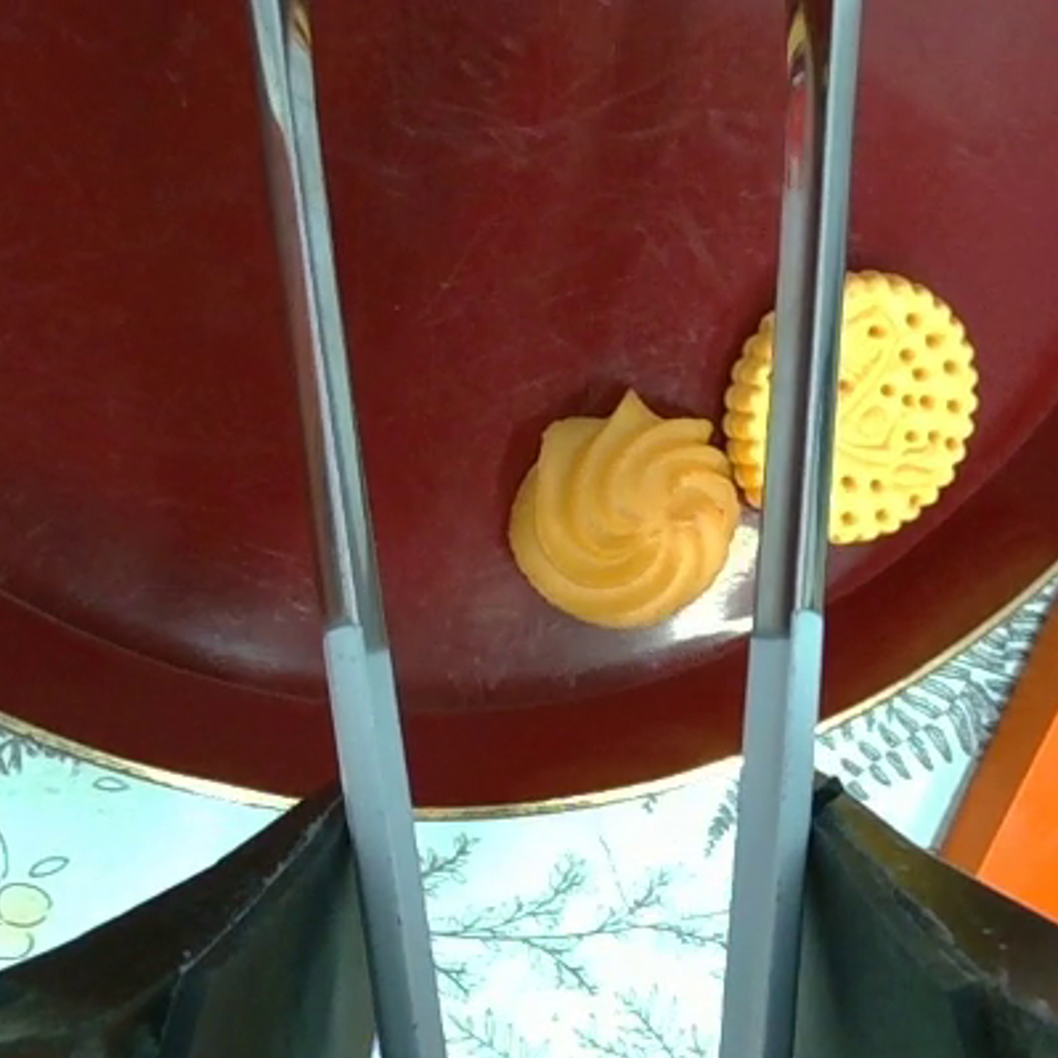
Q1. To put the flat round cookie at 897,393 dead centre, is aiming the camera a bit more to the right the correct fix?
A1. Yes.

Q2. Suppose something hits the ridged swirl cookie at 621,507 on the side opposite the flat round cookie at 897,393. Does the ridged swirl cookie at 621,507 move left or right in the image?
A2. Right.

